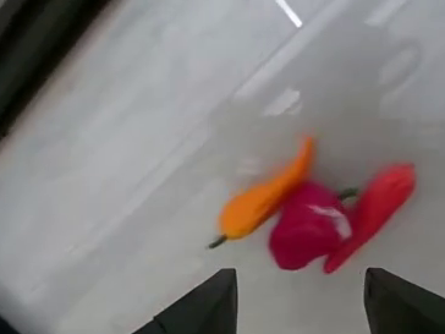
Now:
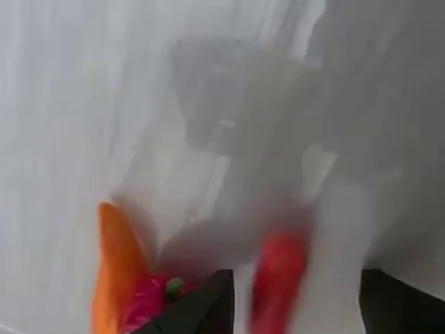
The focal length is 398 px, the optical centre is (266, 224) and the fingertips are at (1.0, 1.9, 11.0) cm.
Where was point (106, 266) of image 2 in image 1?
[281, 178]
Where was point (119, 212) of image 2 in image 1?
[313, 145]
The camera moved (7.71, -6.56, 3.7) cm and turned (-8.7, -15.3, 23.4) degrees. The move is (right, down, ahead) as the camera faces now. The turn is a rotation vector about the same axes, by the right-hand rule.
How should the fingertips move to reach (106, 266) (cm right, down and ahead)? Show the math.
Same point in image 1: (281, 178)
Lens distortion: small
With the camera's turn undone = (281, 178) rotated by (8.7, 15.3, -23.4) degrees = (356, 88)
Disparity in x = 356 − 106 = 250 px
Pixels from centre = 356 − 266 = 90 px
Depth = (focal length × move right − pixels from centre × move ahead) / disparity = (398 × 7.71 − 90 × 3.7) / 250 = (3068.58 − 333) / 250 = 2735.58 / 250 = 10.9 cm
Right of the camera = (x − centre x) × depth / focal length = (106 − 266) × 10.9 / 398 = -4.4 cm
Down from the camera = (y − centre y) × depth / focal length = (266 − 224) × 10.9 / 398 = 1.2 cm
From the fingertips = (right, down, depth) − fingertips = (-4.4, 1.2, 10.9) − (1.0, 1.9, 11.0) = (-5.4, -0.7, -0.1) cm
If I closed now, would that point be between the fingertips? no
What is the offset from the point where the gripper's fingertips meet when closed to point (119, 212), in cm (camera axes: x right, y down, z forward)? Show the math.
Same point in image 1: (313, 145)
Lens distortion: small
With the camera's turn undone = (313, 145) rotated by (8.7, 15.3, -23.4) degrees = (375, 38)
Disparity in x = 375 − 119 = 256 px
Pixels from centre = 375 − 266 = 109 px
Depth = (focal length × move right − pixels from centre × move ahead) / disparity = (398 × 7.71 − 109 × 3.7) / 256 = (3068.58 − 403.3) / 256 = 2665.28 / 256 = 10.4 cm
Right of the camera = (x − centre x) × depth / focal length = (119 − 266) × 10.4 / 398 = -3.8 cm
Down from the camera = (y − centre y) × depth / focal length = (212 − 224) × 10.4 / 398 = -0.3 cm
From the fingertips = (right, down, depth) − fingertips = (-3.8, -0.3, 10.4) − (1.0, 1.9, 11.0) = (-4.8, -2.2, -0.6) cm
If I closed now, would that point be between the fingertips? no
